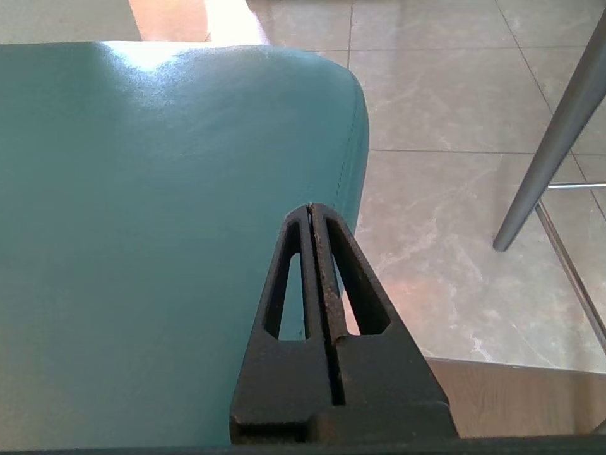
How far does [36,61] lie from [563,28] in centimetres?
188.0

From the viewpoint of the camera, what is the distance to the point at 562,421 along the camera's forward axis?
2.290 ft

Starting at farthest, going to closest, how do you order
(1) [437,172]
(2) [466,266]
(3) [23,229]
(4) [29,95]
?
(1) [437,172], (2) [466,266], (4) [29,95], (3) [23,229]

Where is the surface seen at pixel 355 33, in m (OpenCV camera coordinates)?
(0.216, -0.797, 1.686)

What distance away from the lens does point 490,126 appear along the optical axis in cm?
123.4

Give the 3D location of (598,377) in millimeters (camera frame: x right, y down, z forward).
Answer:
(524, 267, 742)

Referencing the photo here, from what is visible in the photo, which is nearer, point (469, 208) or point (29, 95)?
point (29, 95)

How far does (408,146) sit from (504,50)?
2.269ft

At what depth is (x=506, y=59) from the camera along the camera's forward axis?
1.479m

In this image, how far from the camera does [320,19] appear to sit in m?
1.788

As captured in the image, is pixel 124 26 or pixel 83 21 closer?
pixel 83 21

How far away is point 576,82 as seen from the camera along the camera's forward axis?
0.628 metres

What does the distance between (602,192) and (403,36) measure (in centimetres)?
96.8

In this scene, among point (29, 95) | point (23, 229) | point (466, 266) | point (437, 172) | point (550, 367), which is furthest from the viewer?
point (437, 172)

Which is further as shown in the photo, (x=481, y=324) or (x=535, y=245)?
(x=535, y=245)

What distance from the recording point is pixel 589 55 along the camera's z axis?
0.598 meters

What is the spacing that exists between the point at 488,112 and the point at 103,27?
3.592 ft

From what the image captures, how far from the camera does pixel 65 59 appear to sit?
0.321m

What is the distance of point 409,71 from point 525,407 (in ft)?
3.746

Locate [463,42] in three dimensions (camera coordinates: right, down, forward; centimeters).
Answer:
(61.4, -70.8, 158.2)

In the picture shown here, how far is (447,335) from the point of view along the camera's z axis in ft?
2.649

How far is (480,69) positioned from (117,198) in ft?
4.991

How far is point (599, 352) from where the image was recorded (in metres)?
0.770
